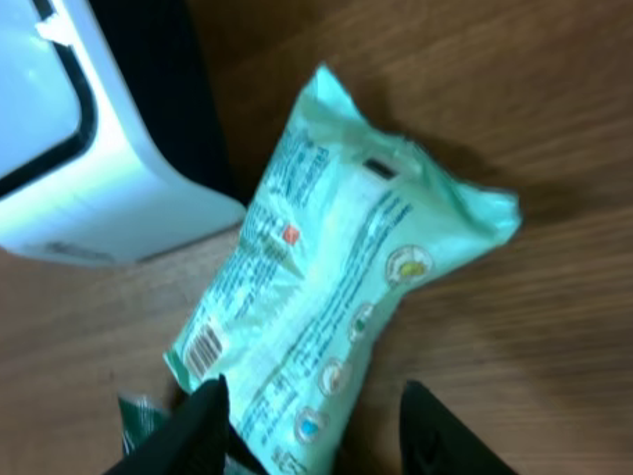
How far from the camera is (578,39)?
0.131m

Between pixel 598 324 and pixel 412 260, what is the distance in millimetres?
63

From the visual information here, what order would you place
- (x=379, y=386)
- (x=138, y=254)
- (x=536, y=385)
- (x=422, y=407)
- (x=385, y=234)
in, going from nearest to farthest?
1. (x=422, y=407)
2. (x=385, y=234)
3. (x=536, y=385)
4. (x=379, y=386)
5. (x=138, y=254)

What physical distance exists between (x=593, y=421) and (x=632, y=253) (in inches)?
1.96

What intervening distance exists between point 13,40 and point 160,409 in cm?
14.5

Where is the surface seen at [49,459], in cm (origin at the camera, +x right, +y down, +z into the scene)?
(-14.4, 11.9, 24.0)

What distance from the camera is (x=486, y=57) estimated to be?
0.466ft

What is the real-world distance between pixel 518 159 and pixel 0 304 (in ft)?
0.923

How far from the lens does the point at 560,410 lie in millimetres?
134

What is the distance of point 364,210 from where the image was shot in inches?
4.58

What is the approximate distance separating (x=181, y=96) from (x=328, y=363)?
102mm

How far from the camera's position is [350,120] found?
0.135 m

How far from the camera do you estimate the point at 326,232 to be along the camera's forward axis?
12.4cm

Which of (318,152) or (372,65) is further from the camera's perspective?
(372,65)

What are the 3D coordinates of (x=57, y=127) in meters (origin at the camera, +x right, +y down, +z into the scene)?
(-0.077, -0.033, 0.133)

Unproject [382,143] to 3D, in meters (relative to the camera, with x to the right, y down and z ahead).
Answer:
(0.018, -0.026, 0.125)

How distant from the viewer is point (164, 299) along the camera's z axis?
203 millimetres

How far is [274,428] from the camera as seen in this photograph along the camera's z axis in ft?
0.434

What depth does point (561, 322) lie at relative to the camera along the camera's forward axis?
13.3cm

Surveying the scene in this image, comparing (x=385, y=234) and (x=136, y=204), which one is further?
(x=136, y=204)

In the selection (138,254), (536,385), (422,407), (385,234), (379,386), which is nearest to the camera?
(422,407)

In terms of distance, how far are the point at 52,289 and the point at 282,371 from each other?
0.169 metres

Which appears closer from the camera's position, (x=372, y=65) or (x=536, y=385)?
(x=536, y=385)
